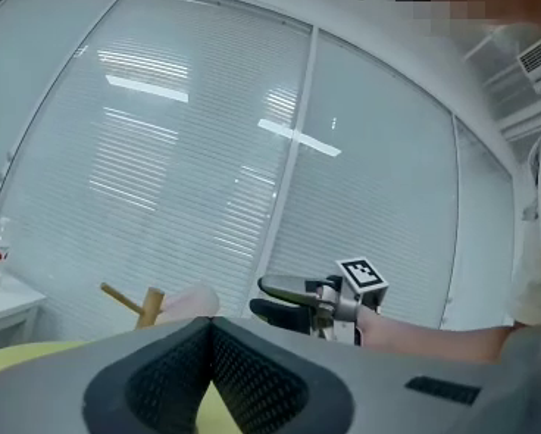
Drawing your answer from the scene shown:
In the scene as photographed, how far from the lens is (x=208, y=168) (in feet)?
2.54

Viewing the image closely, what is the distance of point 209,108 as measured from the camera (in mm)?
802

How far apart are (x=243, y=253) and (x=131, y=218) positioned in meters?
0.42

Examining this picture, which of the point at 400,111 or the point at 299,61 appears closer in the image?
the point at 299,61

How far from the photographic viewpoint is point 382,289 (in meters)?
0.32

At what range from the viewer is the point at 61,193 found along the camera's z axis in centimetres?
57.4

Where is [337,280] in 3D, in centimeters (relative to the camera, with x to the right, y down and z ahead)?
(9.9, 9.1, 32.5)

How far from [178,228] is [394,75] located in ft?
4.88

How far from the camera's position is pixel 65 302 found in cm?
54.5

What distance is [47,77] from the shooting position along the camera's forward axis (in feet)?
1.82

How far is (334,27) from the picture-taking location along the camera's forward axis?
1.09 meters

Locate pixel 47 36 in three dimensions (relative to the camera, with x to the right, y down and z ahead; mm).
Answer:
(-1059, -962, 553)

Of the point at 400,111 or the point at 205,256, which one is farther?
the point at 400,111

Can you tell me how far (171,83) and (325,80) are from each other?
2.389 feet

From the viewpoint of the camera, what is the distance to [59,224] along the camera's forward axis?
56.4 cm

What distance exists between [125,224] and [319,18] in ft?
4.95

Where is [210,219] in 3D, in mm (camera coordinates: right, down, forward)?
(-207, 11, 759)

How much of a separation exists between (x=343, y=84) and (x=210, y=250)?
1017 mm

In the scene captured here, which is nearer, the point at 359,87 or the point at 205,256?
the point at 205,256

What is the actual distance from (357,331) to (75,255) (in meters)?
0.85

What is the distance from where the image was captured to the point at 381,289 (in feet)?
1.05
